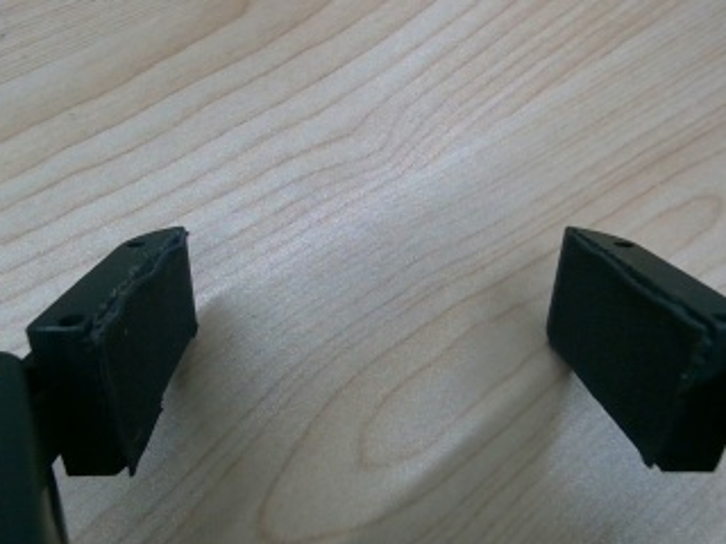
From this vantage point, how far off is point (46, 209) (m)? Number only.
0.111

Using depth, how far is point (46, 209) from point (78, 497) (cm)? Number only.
6.5

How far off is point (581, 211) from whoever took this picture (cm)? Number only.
11.9

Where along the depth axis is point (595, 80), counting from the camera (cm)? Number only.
13.7

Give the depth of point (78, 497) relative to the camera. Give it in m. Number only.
0.087

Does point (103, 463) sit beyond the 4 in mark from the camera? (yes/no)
no

